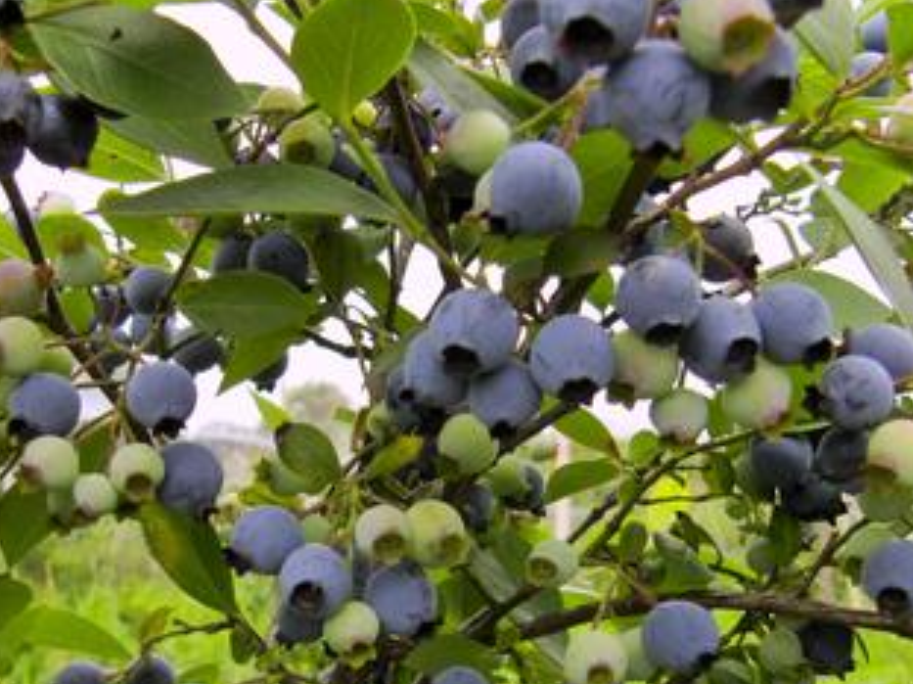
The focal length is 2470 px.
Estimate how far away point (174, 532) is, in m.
0.379
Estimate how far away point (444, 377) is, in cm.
33.1
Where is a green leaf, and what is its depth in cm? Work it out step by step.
Pixel: (256, 195)
Edge pixels: (104, 201), (397, 209)
Span in the image = √((397 − 104)² + (209 − 201)²) = 293 px
True span ≈ 3.9 cm
Distance from the camera = focal length × true span / span in the image = 2470 × 3.9 / 293 = 32.9 cm
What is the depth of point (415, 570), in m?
0.366
